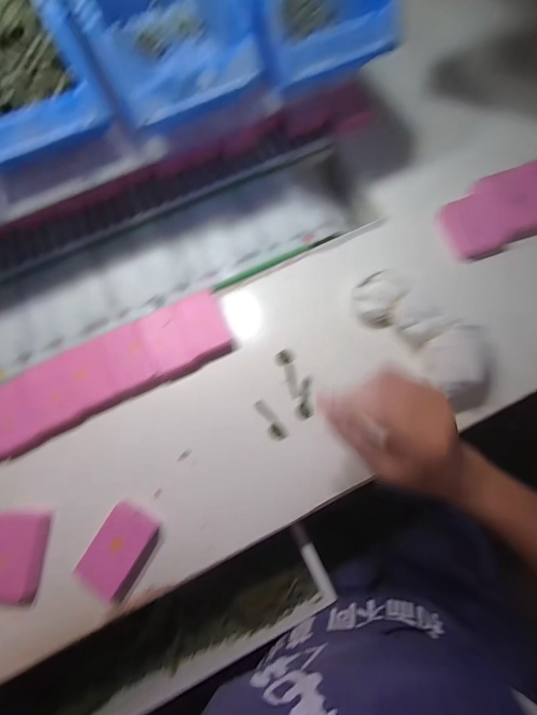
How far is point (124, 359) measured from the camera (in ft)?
1.11

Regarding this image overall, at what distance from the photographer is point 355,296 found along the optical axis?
350mm

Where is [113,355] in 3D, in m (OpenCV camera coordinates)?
(-0.167, -0.002, 0.341)

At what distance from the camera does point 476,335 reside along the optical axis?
0.33 meters

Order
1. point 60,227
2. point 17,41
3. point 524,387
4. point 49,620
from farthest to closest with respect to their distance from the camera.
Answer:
point 60,227
point 524,387
point 49,620
point 17,41

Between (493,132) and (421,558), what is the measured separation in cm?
55.0

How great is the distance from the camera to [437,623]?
308mm

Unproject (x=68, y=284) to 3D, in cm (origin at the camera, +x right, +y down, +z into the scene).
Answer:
(-23.7, -8.6, 37.4)

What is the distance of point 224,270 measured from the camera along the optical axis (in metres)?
0.37

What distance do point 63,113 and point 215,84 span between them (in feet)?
0.42

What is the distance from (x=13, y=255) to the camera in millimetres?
388

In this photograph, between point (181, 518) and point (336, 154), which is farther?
point (336, 154)

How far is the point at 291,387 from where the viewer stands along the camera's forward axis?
342 millimetres

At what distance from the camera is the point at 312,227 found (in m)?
0.39

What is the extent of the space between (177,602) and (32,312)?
1.241 ft

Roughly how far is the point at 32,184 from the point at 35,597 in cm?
38.4

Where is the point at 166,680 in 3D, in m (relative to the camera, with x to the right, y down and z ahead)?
(-0.111, 0.350, 0.343)

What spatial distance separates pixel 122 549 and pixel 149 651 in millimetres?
181

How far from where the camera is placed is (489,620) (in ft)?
1.06

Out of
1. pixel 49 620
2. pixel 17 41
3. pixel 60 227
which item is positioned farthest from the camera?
pixel 60 227

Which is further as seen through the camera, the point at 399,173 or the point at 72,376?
the point at 399,173

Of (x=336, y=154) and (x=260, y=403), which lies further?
(x=336, y=154)

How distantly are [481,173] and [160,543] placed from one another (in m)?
0.56
